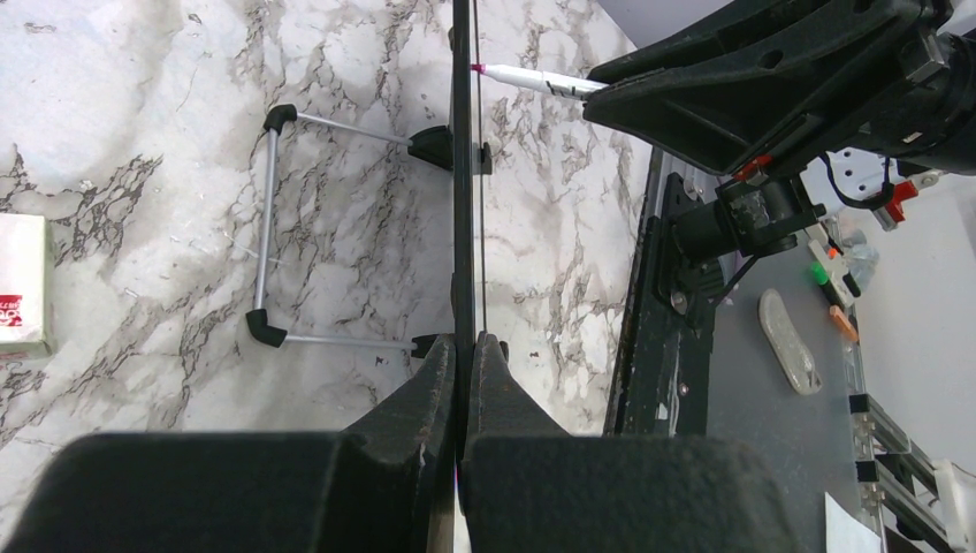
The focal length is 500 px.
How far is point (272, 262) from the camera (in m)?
0.296
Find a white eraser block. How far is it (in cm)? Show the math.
Position in the image: (25, 235)
Edge pixels: (27, 216), (27, 358)
Apparent size = 358 − 216 = 142 px
True size ≈ 6.1 cm
Distance from the camera = focal length × true size ÷ apparent size = 500 × 6.1 ÷ 142 = 21.5 cm
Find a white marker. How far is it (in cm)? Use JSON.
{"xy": [567, 86], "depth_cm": 23.7}
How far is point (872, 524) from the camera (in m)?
0.710
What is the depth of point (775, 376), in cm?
65.8
